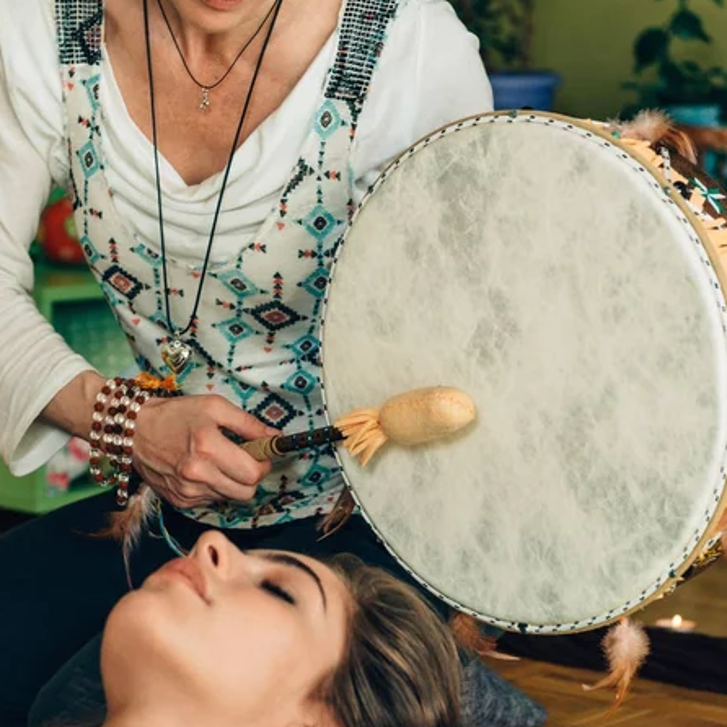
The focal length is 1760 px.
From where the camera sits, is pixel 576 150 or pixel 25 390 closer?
pixel 576 150

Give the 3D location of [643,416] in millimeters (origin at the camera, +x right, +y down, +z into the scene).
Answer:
(239, 45, 1506)

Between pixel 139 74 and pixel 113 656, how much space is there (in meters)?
0.76

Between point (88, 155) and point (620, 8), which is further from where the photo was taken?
point (620, 8)

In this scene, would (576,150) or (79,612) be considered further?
(79,612)

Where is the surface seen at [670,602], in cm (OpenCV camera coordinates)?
(55, 43, 316)

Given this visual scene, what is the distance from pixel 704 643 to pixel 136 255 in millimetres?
1251

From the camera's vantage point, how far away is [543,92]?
14.5 ft

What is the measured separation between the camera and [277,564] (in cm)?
156

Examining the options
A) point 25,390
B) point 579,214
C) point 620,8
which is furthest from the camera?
point 620,8

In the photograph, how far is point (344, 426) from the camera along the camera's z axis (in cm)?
168

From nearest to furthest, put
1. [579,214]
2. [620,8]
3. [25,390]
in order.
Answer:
1. [579,214]
2. [25,390]
3. [620,8]

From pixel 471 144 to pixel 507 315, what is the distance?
6.5 inches

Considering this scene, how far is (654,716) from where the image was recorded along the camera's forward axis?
2.53 meters

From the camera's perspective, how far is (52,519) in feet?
6.75

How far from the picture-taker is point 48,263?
3816 mm

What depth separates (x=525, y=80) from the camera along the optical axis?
4376mm

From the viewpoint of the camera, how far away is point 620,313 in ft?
4.97

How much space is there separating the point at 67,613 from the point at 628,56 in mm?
3237

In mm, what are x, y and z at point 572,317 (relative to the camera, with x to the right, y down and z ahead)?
(184, -41, 1549)

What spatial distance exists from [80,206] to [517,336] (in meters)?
0.64

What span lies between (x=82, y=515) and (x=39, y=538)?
59 millimetres

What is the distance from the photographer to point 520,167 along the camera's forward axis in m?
1.59
